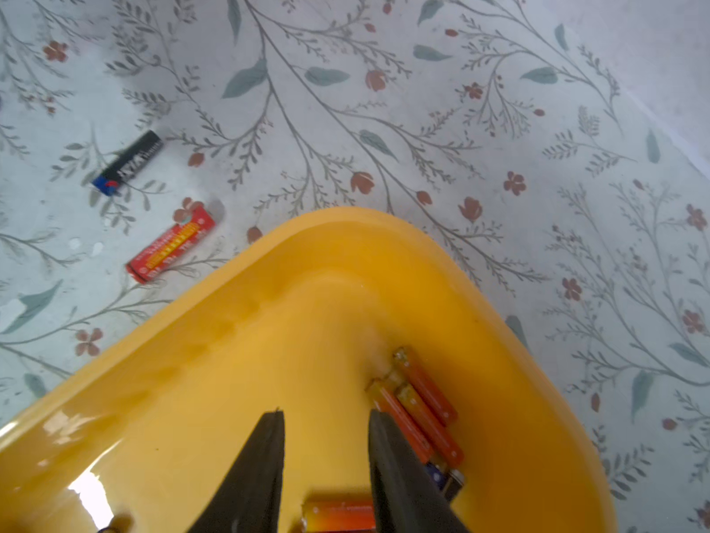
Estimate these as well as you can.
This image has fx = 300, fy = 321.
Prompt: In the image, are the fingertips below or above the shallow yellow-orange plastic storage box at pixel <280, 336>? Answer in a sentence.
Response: In the image, the fingertips are below the shallow yellow-orange plastic storage box at pixel <280, 336>.

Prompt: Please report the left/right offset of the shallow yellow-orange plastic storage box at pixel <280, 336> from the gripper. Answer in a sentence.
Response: To line the gripper up with the shallow yellow-orange plastic storage box at pixel <280, 336>, it needs to move 26 mm left.

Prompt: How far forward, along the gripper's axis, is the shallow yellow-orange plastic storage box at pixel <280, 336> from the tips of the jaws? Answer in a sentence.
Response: To be level with the shallow yellow-orange plastic storage box at pixel <280, 336>, the gripper must still advance 65 mm.

